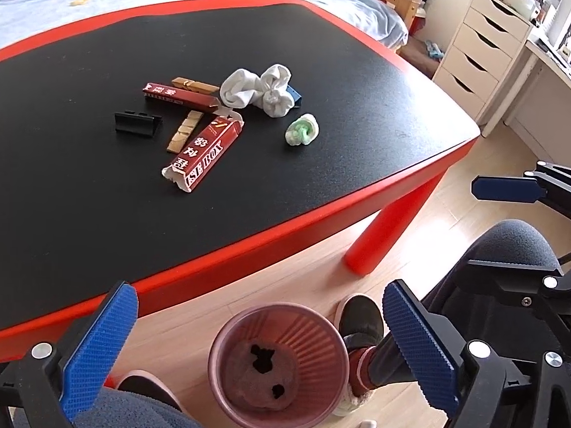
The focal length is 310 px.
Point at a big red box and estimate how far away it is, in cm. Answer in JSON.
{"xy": [205, 154], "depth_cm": 23.7}
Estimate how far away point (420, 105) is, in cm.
37.3
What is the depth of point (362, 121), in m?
0.320
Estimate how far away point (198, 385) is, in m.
0.529
